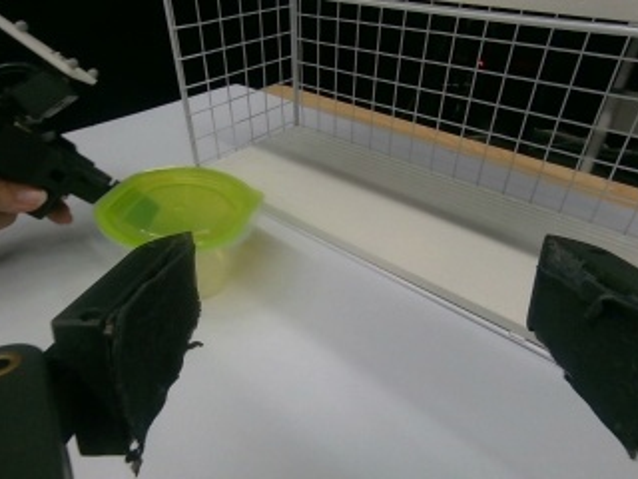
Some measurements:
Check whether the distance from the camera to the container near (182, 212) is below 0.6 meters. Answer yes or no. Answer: Yes
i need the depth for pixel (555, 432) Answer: Around 0.233 meters
